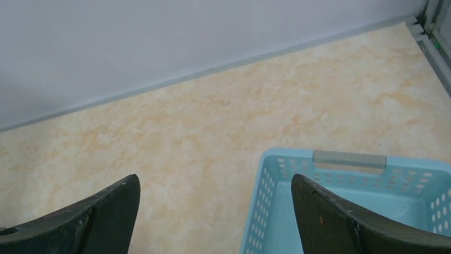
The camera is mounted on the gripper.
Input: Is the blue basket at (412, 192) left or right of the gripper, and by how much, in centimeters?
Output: It comes to 24.2 centimetres to the right.
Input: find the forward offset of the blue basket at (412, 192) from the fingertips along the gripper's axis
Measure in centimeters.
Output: Around 8.8 centimetres to go.
